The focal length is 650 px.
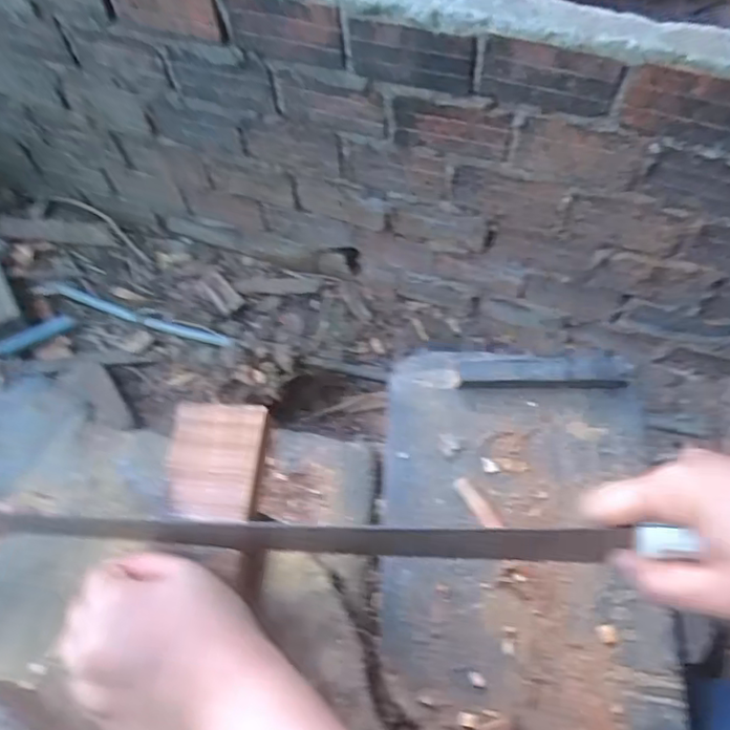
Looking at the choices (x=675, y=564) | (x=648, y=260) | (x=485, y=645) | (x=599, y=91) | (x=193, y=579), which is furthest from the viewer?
(x=648, y=260)

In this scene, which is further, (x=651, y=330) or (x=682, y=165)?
(x=651, y=330)

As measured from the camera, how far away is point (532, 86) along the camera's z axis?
0.840m

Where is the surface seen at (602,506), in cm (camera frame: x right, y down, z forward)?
(11.0, 6.5, 30.2)

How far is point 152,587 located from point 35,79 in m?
1.170

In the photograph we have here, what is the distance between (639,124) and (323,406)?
74.9 centimetres

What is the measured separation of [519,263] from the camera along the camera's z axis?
3.837 ft

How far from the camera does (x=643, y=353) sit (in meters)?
1.282

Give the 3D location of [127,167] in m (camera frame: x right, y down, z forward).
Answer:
(-0.486, -0.404, 1.334)

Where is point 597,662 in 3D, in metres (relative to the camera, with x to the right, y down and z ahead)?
(0.185, 0.237, 0.520)

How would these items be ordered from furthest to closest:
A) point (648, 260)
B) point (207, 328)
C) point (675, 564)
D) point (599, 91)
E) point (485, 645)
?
point (207, 328) > point (648, 260) > point (599, 91) > point (485, 645) > point (675, 564)

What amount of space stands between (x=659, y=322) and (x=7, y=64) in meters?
1.271

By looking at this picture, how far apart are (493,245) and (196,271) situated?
687mm

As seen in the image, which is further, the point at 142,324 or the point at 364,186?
the point at 142,324

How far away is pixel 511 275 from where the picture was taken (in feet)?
3.971

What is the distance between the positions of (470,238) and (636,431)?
0.621 meters

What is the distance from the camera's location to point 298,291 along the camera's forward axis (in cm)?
143.0

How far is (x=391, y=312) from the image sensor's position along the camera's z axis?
139.2 centimetres

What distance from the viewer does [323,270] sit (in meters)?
1.435

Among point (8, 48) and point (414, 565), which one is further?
point (8, 48)

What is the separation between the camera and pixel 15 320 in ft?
4.382

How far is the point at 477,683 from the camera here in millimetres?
524

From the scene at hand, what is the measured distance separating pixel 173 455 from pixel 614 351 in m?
1.116
